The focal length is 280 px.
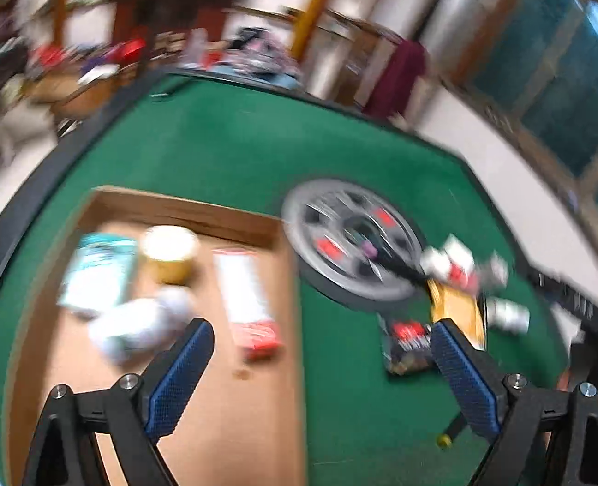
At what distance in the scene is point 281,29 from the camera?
66.48 inches

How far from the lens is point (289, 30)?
1.695 metres

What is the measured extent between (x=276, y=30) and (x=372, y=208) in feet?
6.654

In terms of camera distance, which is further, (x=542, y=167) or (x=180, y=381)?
(x=542, y=167)

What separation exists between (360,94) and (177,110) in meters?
1.018

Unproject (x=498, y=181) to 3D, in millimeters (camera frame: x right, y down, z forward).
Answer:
(1060, -331, 1223)

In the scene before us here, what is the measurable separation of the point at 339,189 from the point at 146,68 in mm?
952

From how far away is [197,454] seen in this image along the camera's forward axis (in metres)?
0.149

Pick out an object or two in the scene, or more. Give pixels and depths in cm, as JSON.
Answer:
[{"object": "round grey control panel", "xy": [351, 243], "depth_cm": 34.0}, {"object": "yellow tub", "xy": [171, 250], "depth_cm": 21.4}, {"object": "cardboard box", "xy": [185, 207], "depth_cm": 26.1}, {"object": "teal packet", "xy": [95, 271], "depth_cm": 18.9}, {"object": "white bottle", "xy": [139, 322], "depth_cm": 16.9}, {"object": "yellow-orange box", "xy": [455, 308], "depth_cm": 28.7}]

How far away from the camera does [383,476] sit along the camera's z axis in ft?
0.558

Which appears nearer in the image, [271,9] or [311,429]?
[311,429]

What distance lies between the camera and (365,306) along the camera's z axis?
11.26 inches

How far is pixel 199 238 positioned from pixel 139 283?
7.9 cm

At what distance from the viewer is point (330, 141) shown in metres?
0.509

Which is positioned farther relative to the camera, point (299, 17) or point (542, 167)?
point (299, 17)

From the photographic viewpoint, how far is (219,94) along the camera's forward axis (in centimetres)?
51.4

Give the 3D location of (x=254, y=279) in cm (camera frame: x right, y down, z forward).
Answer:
(-3.7, 3.0, 23.1)

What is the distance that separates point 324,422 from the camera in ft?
0.644
